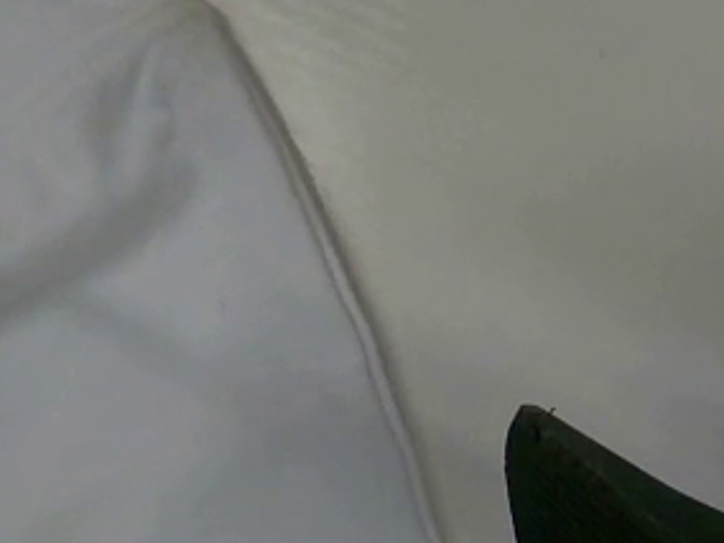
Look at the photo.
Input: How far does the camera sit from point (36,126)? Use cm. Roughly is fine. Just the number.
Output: 27
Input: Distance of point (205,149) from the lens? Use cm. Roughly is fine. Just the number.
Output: 27
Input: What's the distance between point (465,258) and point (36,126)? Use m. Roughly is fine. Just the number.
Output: 0.12
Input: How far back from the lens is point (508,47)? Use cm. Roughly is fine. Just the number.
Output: 26
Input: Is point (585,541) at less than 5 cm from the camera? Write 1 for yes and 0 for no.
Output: 0
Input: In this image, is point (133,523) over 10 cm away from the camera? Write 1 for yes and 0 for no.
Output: 1
